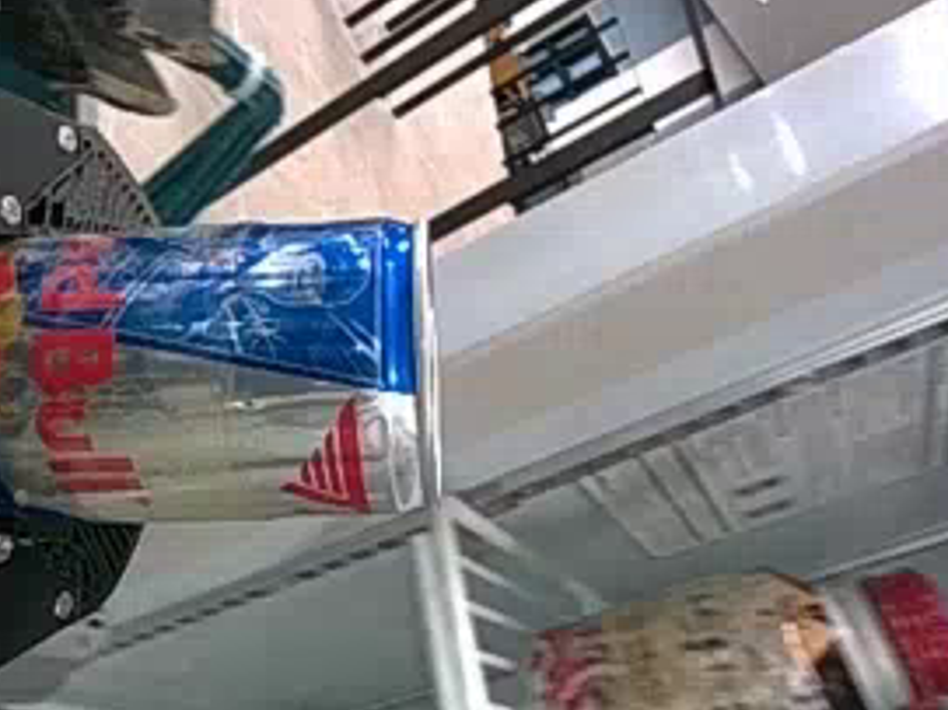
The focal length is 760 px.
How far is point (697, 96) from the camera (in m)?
1.282
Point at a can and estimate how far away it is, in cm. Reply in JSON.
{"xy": [176, 372], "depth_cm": 11.4}
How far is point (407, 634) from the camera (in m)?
0.426
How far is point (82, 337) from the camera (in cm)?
11.7
